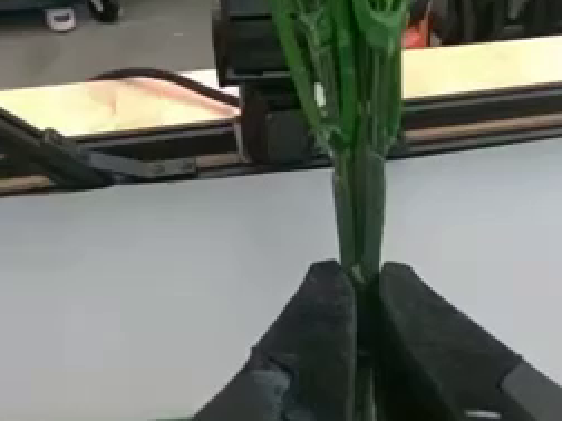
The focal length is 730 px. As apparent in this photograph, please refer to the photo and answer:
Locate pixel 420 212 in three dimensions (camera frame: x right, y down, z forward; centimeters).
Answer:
(9.6, 0.1, 49.5)

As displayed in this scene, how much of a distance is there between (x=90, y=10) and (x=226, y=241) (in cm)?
238.0

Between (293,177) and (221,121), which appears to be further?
(221,121)

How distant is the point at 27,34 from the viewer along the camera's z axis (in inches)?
99.68

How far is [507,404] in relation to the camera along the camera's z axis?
0.065m

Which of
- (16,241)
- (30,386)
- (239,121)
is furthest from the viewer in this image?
(239,121)

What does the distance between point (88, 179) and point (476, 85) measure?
0.343 meters

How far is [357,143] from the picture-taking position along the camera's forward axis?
0.103 meters

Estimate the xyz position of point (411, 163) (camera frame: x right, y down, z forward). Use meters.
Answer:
(0.097, -0.035, 0.533)

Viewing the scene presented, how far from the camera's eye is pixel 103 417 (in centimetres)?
38.9

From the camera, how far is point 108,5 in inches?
102.81

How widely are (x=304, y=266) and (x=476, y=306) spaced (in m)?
0.109

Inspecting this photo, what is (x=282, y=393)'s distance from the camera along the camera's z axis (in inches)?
2.63

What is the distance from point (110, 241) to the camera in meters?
0.479

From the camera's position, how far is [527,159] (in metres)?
0.535

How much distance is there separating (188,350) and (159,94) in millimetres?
291

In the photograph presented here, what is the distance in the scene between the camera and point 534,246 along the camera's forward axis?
47.4 centimetres

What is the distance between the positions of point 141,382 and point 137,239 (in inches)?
4.29

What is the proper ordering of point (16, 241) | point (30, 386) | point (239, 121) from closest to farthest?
point (30, 386) < point (16, 241) < point (239, 121)

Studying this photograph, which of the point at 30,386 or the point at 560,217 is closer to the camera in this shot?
the point at 30,386

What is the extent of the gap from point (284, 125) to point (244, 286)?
0.404 feet

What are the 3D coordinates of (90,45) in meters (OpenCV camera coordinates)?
(-0.655, -0.571, 2.471)

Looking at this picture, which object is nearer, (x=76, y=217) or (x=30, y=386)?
(x=30, y=386)
